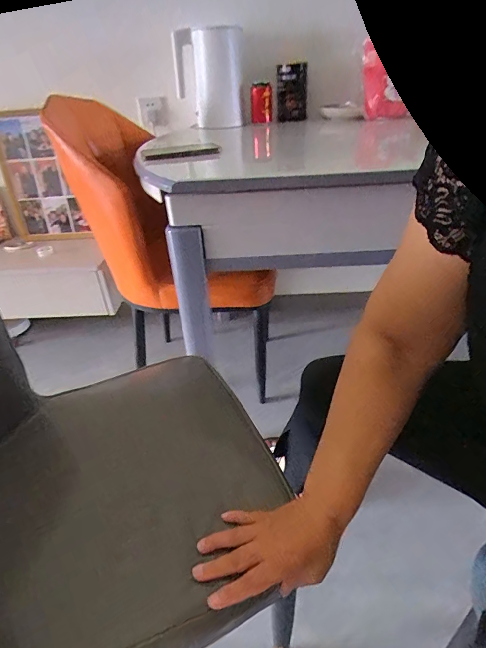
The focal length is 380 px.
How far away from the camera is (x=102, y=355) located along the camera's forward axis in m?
1.585

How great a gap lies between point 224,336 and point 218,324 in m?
0.066

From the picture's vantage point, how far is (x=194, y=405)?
76.9 centimetres

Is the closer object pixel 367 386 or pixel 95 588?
pixel 367 386

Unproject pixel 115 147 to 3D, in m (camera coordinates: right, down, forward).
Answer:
(-0.398, -0.549, 1.176)

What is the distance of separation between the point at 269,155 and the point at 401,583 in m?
1.242

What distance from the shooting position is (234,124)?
1233 mm

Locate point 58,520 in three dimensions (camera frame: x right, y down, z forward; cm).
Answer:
(-30.8, 32.8, 63.0)

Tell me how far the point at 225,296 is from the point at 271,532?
65.3 cm

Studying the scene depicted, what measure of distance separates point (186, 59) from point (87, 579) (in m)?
1.335

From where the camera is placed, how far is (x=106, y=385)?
27.11 inches

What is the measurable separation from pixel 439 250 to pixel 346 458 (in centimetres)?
23.6

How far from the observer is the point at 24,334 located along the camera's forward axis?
5.864 feet

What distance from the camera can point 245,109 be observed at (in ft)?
3.916

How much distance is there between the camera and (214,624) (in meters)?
0.399

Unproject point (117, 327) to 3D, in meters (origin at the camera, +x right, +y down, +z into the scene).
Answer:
(-0.547, 0.016, 1.644)

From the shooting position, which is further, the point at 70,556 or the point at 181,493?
the point at 181,493

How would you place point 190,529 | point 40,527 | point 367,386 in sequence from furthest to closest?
1. point 190,529
2. point 40,527
3. point 367,386

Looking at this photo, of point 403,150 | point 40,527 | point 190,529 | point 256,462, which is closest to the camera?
point 40,527

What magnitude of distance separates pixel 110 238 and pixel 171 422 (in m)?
0.500

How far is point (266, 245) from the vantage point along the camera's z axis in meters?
0.755

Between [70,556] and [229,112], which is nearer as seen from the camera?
[70,556]

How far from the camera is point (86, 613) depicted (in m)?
0.601
